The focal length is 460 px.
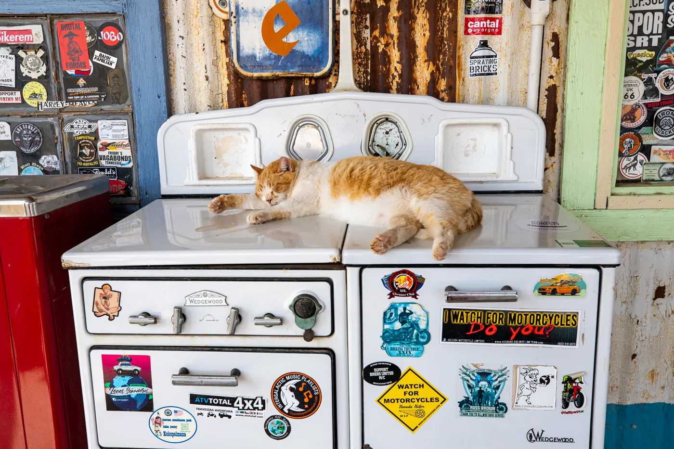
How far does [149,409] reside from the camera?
1265mm

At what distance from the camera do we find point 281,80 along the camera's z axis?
1.93 metres

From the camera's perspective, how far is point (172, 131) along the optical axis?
1904 millimetres

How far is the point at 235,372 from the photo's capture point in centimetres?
123

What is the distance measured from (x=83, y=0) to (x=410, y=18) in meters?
1.33

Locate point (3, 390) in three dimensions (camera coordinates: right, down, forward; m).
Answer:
(-0.99, 0.49, 1.35)

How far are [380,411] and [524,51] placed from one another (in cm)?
151

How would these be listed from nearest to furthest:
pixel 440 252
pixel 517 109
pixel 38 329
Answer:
1. pixel 440 252
2. pixel 38 329
3. pixel 517 109

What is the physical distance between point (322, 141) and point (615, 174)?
123cm

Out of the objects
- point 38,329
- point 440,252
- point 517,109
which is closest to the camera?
point 440,252

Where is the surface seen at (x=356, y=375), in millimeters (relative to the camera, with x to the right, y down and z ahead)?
(51, 405, 1226)

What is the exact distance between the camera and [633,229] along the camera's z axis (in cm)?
190

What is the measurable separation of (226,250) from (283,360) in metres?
0.33

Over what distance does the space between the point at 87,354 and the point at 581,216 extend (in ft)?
6.14

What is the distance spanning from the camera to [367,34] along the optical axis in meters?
1.88

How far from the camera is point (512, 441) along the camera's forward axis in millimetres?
1209

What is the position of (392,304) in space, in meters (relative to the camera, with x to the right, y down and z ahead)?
(0.14, 0.21, 1.18)

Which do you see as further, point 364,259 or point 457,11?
point 457,11

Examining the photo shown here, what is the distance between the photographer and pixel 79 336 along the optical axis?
1.25 m

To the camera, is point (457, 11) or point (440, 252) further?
point (457, 11)

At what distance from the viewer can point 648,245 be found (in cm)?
193

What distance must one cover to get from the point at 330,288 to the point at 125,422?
2.29 ft
